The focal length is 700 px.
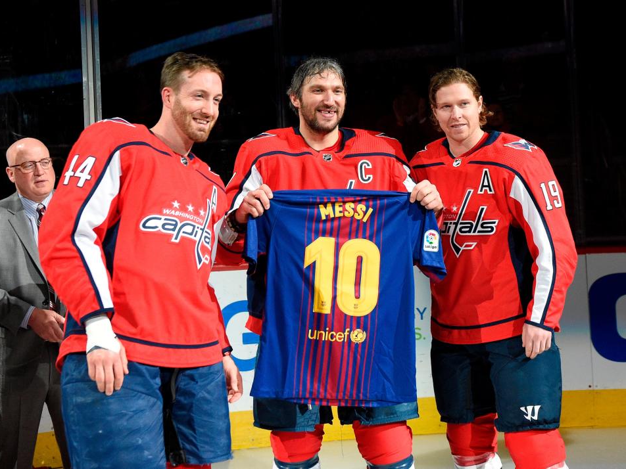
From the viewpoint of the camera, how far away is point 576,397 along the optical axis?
4189 mm

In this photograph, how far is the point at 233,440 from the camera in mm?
3986

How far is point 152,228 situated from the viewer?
1.82 m

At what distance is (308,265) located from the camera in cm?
224

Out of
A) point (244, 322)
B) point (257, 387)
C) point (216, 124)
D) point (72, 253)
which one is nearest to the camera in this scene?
point (72, 253)

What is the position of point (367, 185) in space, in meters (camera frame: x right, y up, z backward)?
(0.18, 0.16, -2.34)

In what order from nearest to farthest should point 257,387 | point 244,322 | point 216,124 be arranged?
point 257,387 → point 244,322 → point 216,124

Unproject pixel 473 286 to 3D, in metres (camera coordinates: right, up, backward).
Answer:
(0.55, -0.18, -2.40)

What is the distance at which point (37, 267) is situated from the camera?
2929 mm

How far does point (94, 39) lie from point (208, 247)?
2301 millimetres

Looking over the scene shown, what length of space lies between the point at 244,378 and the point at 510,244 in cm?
199

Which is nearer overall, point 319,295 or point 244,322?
point 319,295

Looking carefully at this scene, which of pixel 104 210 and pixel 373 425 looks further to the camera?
pixel 373 425

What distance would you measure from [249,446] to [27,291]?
5.58ft

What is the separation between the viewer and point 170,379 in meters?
1.86

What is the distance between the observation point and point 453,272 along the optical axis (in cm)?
242

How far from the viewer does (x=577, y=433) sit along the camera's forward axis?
4.11 meters

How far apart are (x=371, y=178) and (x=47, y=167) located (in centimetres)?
147

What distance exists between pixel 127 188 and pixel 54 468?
249 cm

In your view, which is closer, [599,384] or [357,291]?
[357,291]

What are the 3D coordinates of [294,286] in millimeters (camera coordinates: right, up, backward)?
(-60, -167, -2232)

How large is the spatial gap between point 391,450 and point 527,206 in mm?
915

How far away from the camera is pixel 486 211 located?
2395mm
